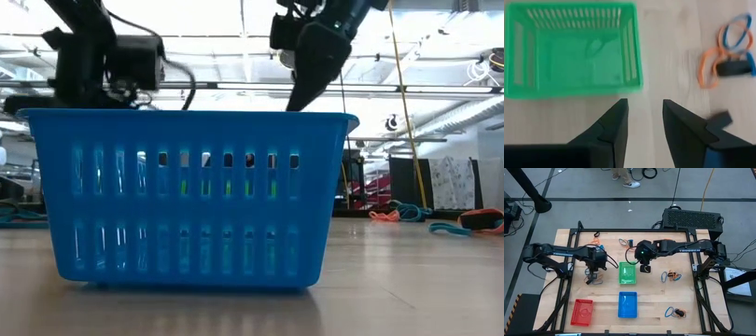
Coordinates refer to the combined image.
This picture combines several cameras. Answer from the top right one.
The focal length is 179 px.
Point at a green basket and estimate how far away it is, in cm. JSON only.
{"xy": [573, 50], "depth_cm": 25.9}
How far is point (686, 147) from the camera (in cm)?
7.3
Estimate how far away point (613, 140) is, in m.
0.061
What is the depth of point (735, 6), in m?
0.311
